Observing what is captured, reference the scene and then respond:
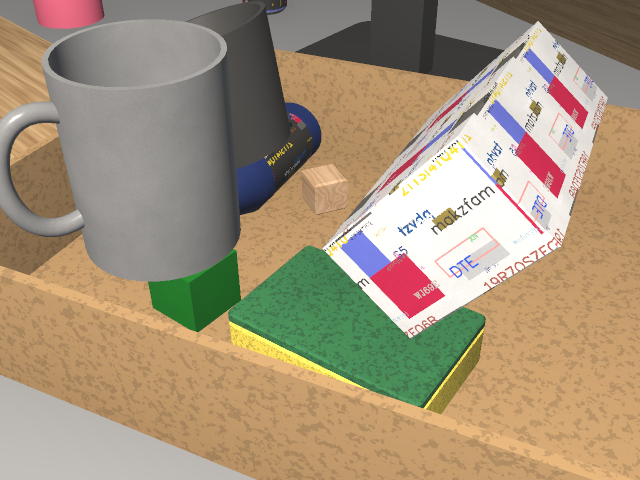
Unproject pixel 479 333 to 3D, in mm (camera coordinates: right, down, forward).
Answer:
(80, 47, 361)

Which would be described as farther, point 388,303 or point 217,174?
point 217,174

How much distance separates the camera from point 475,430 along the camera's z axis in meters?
0.251

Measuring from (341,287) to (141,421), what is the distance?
0.120 metres

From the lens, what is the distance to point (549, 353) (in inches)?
15.08

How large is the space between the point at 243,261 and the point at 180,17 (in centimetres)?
49.5

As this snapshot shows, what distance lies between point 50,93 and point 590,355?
30.2cm

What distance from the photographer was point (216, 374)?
29.4cm

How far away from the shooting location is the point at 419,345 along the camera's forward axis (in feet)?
1.128

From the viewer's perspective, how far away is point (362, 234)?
0.327m

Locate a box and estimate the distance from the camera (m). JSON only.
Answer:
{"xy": [476, 187], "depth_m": 0.291}

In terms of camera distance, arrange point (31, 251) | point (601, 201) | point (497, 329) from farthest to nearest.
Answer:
point (601, 201) → point (31, 251) → point (497, 329)

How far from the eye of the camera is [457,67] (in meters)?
0.688

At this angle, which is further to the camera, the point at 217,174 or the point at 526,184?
the point at 217,174

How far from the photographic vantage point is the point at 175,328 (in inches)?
11.63

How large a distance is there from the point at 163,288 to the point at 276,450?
5.16 inches

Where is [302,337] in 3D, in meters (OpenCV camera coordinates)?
(-0.008, 0.047, 0.349)

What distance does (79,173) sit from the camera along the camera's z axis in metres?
0.350

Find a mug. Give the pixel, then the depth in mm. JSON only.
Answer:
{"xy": [138, 147], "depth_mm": 331}
